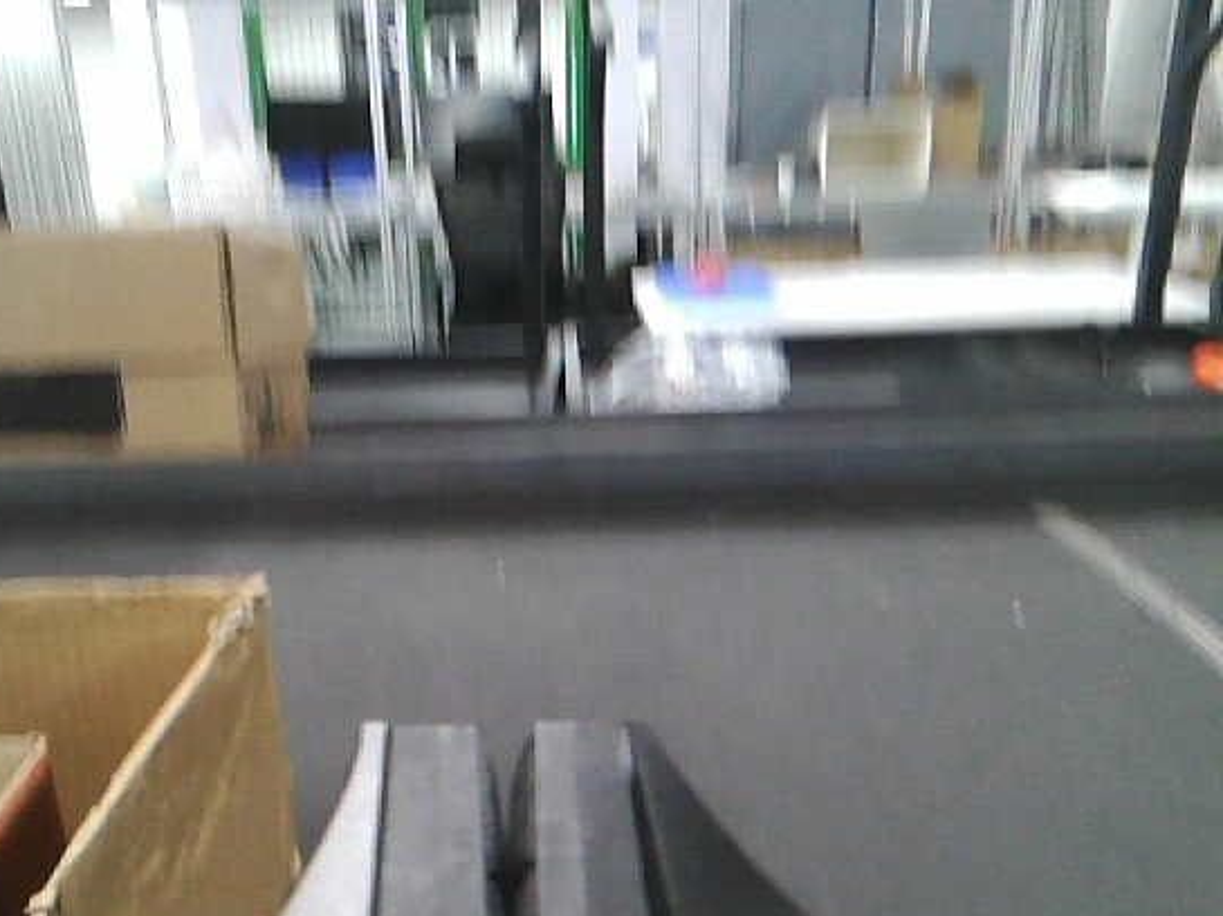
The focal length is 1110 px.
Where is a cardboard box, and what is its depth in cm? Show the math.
Position in the image: (28, 346)
Edge pixels: (47, 234), (50, 456)
Span in the image = sqrt((50 - 47)^2 + (456 - 234)^2) = 222 px
Physical span: about 19.7 cm
Distance = focal length * physical span / span in the image = 1110 * 19.7 / 222 = 98.5 cm
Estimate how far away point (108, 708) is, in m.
0.48
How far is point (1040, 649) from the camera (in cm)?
78.8
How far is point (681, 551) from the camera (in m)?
0.96
